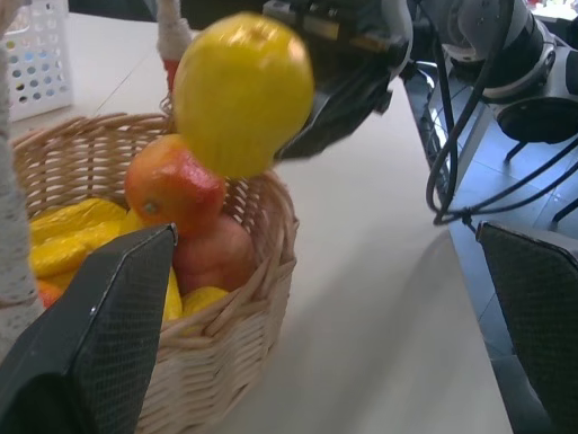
Question: Check whether the distance from the camera to the spot at pixel x=108, y=410 exceeds 0.1 m.
A. No B. Yes
Answer: A

Question: Straight-line distance, the spot at pixel x=108, y=410 to the spot at pixel x=474, y=350?
A. 0.33 m B. 0.20 m
Answer: A

Question: The spot at pixel x=432, y=366 or the spot at pixel x=417, y=177, which one's closer?
A. the spot at pixel x=432, y=366 B. the spot at pixel x=417, y=177
Answer: A

Question: Which lies at the greater depth: the spot at pixel x=95, y=201 or the spot at pixel x=203, y=213?
A. the spot at pixel x=203, y=213 B. the spot at pixel x=95, y=201
Answer: B

Question: Which object lies further away from the lens, the spot at pixel x=222, y=404 or the spot at pixel x=474, y=350?
A. the spot at pixel x=222, y=404 B. the spot at pixel x=474, y=350
Answer: B

